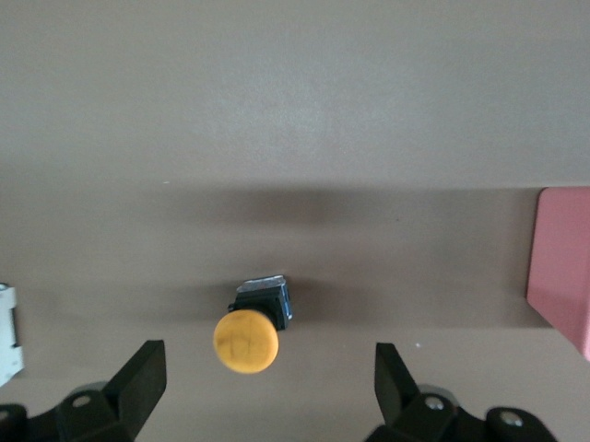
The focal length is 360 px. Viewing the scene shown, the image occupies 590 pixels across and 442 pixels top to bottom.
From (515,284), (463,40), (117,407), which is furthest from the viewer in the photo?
(515,284)

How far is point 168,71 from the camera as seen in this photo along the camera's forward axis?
0.843ft

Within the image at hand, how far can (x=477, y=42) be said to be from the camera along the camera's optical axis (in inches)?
9.95

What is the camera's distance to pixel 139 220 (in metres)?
0.276

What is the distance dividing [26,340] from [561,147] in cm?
45.2

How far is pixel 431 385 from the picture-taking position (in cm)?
29.9

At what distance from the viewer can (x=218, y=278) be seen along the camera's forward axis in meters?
0.284

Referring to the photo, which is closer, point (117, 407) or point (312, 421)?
point (117, 407)

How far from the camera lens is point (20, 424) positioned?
0.326 feet

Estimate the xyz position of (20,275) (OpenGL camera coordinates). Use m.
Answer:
(-0.223, -0.043, -0.284)

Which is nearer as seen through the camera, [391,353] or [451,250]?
[391,353]

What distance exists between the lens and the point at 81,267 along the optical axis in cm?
28.3

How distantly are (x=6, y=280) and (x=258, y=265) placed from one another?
204 millimetres

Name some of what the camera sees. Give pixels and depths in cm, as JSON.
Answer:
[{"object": "button", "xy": [246, 341], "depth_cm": 20.8}]

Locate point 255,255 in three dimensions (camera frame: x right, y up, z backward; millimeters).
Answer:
(-33, -26, -280)

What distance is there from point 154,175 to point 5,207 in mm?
121

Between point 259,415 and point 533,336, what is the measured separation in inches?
9.40

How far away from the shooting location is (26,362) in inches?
11.71
